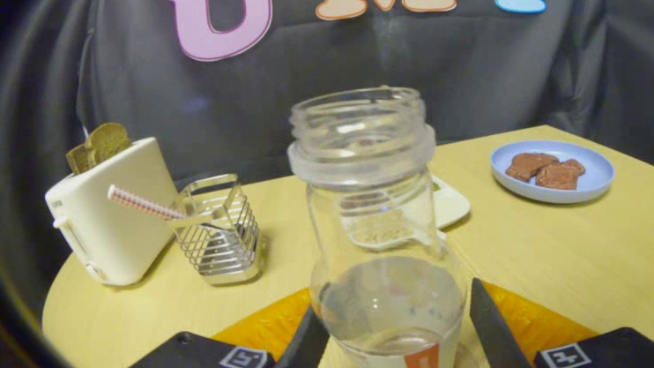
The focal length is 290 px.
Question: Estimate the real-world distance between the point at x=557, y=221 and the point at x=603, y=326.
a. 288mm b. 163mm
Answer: b. 163mm

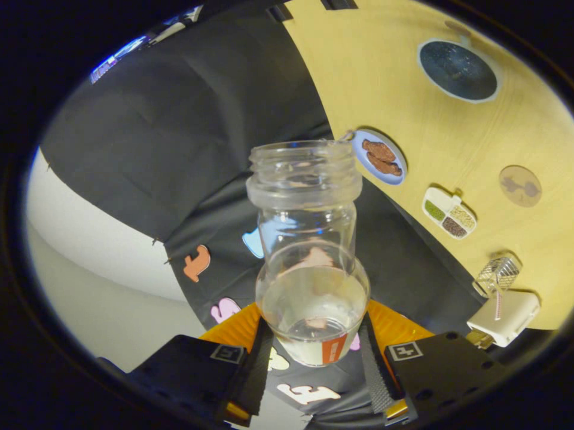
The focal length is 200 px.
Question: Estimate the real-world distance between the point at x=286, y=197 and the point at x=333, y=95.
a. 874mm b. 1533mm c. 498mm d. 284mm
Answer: c. 498mm

